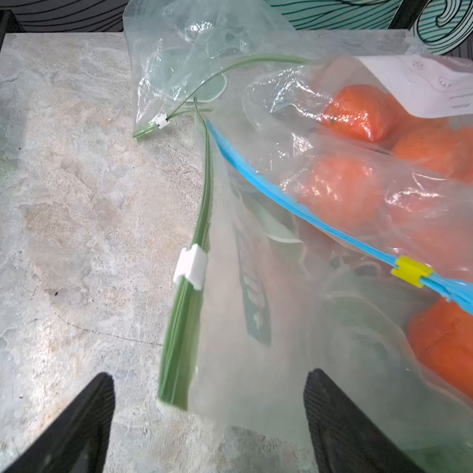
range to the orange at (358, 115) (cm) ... 21.3
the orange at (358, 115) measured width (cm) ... 5.0
